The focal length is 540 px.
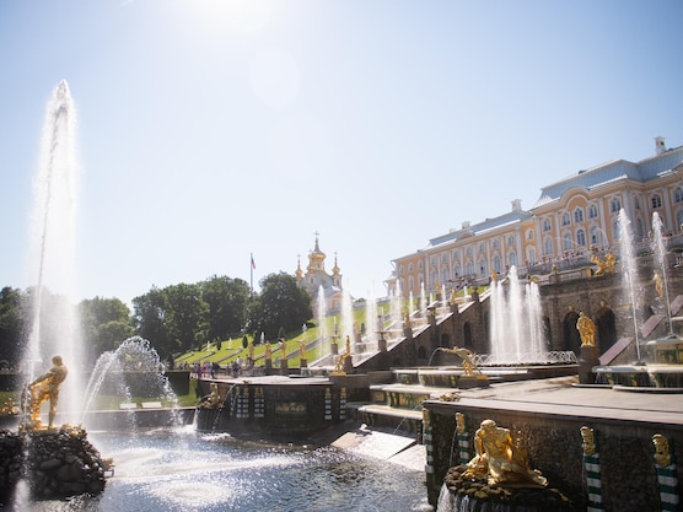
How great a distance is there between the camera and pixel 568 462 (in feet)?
29.4

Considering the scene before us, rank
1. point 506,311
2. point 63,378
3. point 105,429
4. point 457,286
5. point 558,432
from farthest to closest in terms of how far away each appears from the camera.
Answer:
point 457,286
point 506,311
point 105,429
point 63,378
point 558,432

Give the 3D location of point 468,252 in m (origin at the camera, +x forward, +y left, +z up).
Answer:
(70.32, -16.72, 0.47)

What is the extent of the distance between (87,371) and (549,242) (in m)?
46.5

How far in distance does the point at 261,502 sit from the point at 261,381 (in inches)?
604

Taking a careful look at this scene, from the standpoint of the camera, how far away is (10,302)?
215 feet

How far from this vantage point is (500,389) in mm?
14844

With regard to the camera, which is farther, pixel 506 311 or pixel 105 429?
pixel 506 311

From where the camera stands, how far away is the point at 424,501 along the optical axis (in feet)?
39.8

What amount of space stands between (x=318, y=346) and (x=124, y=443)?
28.8 metres

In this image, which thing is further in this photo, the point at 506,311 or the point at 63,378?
the point at 506,311

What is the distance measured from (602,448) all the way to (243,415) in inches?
784

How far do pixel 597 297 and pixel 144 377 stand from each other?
94.7 feet

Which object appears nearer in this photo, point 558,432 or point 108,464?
point 558,432

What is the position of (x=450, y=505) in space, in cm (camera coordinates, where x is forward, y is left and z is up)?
(928, -189, -432)

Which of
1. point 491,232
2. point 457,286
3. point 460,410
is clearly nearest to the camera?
point 460,410

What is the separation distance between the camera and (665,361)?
43.8 feet

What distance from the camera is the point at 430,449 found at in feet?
39.7

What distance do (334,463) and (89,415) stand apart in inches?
662

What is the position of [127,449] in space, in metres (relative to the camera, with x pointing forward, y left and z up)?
(21.29, 8.49, -7.69)

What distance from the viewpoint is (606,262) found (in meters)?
27.4

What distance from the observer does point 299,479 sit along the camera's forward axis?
14781mm

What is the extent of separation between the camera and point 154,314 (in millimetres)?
78002
